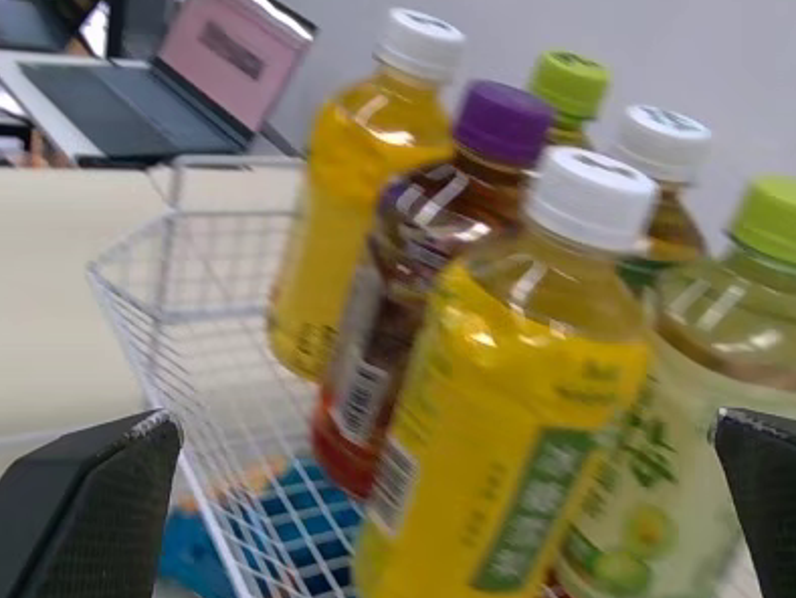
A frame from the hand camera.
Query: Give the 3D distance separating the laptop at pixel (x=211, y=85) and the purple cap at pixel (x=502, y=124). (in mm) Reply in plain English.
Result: The distance separating the laptop at pixel (x=211, y=85) and the purple cap at pixel (x=502, y=124) is roughly 1072 mm.
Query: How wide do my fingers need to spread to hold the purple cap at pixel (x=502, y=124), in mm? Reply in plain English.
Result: In reality, the purple cap at pixel (x=502, y=124) is 28 mm wide.
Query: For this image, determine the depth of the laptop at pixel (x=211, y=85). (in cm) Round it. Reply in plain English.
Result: Relative to the camera, the laptop at pixel (x=211, y=85) sits at a depth of 121 cm.
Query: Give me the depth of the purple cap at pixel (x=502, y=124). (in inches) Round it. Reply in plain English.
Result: The purple cap at pixel (x=502, y=124) appears at a camera distance of 10 in.
